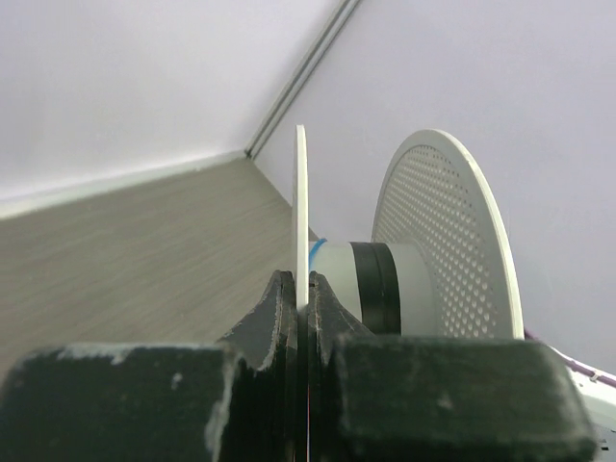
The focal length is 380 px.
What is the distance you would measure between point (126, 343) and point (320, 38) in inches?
27.95

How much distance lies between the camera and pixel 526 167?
70.6 cm

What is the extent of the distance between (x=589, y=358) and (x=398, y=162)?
79.6cm

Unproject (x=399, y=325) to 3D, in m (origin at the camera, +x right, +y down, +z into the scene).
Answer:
(0.042, 0.042, 0.173)

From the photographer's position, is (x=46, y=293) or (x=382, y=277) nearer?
(x=382, y=277)

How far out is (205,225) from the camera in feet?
2.504

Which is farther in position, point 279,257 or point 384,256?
point 279,257

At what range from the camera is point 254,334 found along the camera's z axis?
84 millimetres

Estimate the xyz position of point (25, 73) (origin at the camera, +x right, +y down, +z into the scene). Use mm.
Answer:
(-342, -192, 451)

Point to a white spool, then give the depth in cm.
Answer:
[452,241], 14.8 cm

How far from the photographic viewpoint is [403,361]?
33mm

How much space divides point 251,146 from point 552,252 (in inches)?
29.16

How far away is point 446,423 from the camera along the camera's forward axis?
0.030 m

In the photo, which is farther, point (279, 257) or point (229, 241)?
point (279, 257)

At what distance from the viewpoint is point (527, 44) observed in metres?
0.648

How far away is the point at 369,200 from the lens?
2.956 feet

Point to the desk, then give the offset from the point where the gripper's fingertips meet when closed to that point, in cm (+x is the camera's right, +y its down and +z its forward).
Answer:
(144, 241), offset (-28.5, -0.4, 51.2)

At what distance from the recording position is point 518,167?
2.339 ft

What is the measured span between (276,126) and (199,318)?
0.547m
